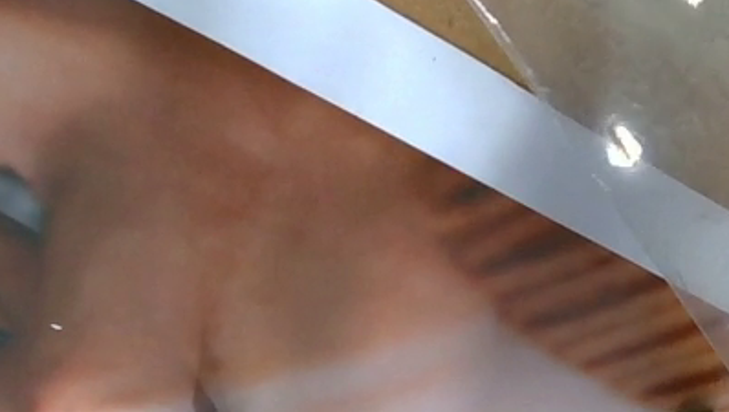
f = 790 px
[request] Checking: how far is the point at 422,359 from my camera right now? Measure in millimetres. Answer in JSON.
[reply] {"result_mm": 136}
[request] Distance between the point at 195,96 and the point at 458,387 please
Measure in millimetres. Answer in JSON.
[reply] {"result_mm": 67}
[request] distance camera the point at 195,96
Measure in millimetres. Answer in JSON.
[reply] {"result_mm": 110}
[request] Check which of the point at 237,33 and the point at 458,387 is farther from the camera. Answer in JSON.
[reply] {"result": "point at 458,387"}
